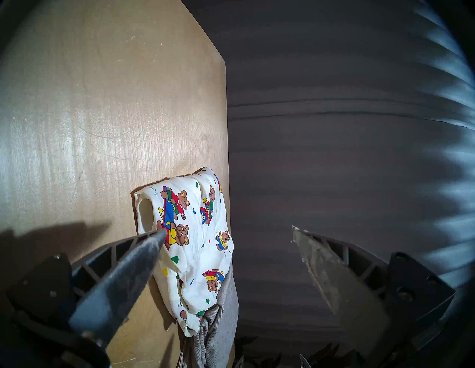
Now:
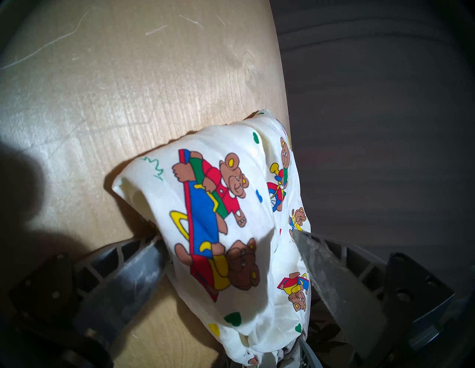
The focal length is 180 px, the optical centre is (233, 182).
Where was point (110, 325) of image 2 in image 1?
on the gripper
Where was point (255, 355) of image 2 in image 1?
[184, 308]
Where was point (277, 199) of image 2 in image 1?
[205, 216]
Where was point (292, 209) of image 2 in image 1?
[220, 231]
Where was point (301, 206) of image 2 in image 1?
[226, 230]
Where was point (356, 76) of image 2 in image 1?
[288, 145]
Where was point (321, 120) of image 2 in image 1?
[260, 175]
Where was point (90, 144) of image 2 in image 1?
[132, 176]
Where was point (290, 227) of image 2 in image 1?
[217, 242]
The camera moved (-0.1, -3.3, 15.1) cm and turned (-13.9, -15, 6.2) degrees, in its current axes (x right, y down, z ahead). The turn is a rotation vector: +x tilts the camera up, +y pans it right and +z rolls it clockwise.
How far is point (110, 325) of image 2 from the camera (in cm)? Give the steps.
Same point in image 1: it moves with the camera, so can't triangulate
Depth by eye ≈ 5.5 cm
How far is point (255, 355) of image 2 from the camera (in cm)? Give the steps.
Same point in image 1: (184, 308)
Lens distortion: too large to triangulate
Depth by eye ≈ 14.0 cm
